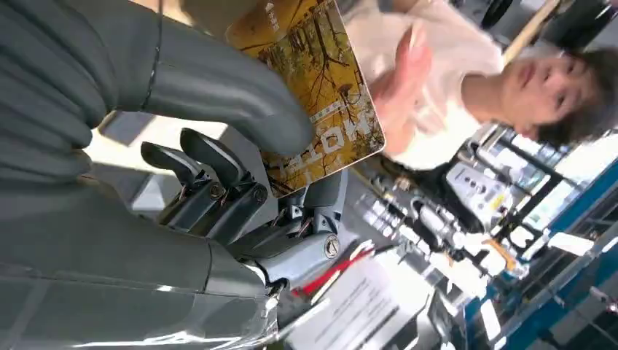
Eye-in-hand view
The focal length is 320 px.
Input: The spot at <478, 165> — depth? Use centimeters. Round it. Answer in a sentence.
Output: The depth of the spot at <478, 165> is 201 cm.
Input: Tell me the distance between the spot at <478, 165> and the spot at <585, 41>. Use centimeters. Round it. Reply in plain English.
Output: Straight-line distance, the spot at <478, 165> to the spot at <585, 41>: 144 cm.
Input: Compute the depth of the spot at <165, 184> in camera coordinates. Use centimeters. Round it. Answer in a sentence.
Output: The range from the camera to the spot at <165, 184> is 166 cm.
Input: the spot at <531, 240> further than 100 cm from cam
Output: yes
